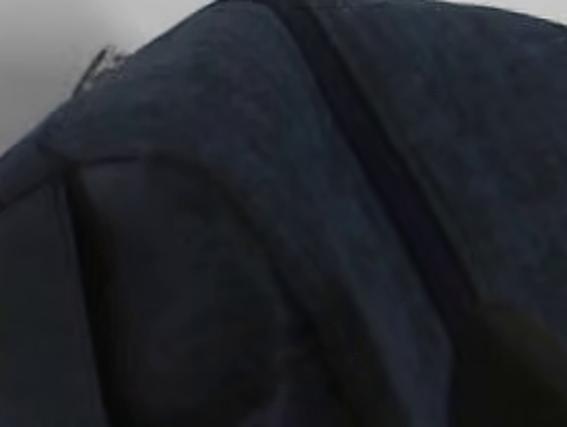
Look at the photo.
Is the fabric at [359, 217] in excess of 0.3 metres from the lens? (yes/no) No.
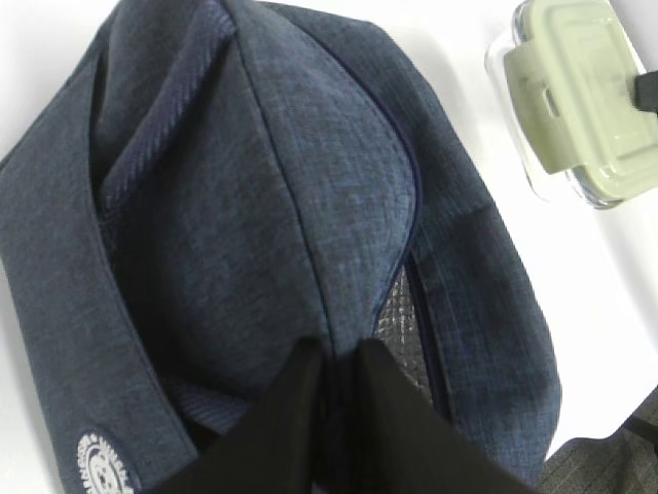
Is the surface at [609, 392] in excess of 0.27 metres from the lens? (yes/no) Yes.
